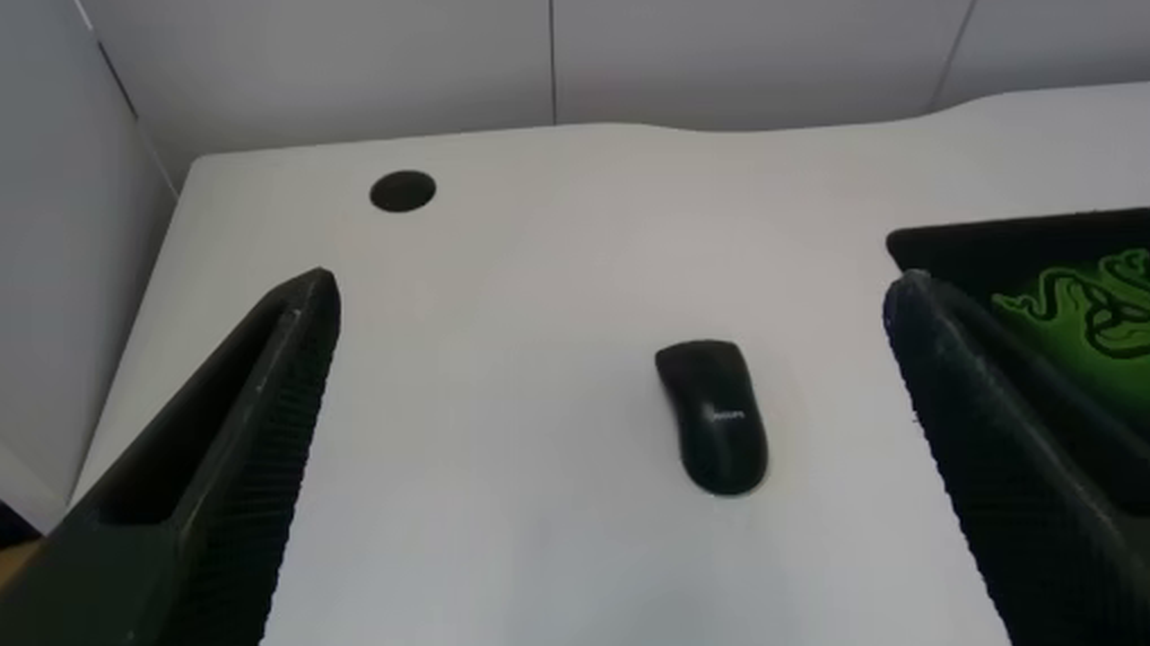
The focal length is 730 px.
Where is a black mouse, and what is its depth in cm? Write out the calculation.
Pixel: (701, 364)
Endpoints: (695, 342), (737, 494)
Size in pixels = √((737 − 695)² + (494 − 342)²) = 158 px
Real size ≈ 10.3 cm
Distance = focal length × real size ÷ size in pixels = 730 × 10.3 ÷ 158 = 47.6 cm
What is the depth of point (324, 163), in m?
0.685
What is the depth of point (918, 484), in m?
0.452
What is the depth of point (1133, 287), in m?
0.556
